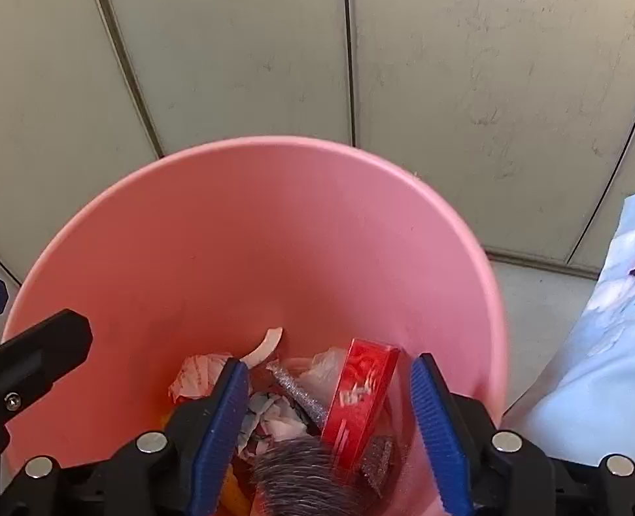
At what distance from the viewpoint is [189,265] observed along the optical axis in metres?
0.25

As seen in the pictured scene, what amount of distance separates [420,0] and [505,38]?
0.363 ft

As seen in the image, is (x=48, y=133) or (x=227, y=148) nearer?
(x=227, y=148)

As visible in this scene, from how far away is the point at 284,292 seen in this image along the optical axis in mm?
291

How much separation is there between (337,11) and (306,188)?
336 mm

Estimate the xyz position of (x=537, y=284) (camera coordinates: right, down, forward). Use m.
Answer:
(0.398, 0.048, 0.653)

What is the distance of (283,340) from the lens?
0.34m

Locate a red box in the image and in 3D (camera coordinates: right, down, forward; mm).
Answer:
(361, 399), at (25, 83, 225)

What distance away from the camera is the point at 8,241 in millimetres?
428

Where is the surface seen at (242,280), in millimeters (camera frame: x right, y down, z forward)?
(-53, 16, 281)

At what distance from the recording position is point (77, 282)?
19.4 centimetres

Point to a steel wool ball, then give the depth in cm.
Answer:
[308, 491], 20.5 cm

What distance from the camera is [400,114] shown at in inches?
20.72

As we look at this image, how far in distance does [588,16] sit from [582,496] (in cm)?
49.0

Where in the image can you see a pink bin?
[263, 144]

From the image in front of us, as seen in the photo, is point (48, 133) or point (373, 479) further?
point (48, 133)

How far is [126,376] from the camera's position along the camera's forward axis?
23.8 centimetres

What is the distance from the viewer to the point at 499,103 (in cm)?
46.0

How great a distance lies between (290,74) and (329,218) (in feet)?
1.24

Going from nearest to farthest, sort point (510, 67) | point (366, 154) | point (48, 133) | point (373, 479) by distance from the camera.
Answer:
1. point (366, 154)
2. point (373, 479)
3. point (510, 67)
4. point (48, 133)
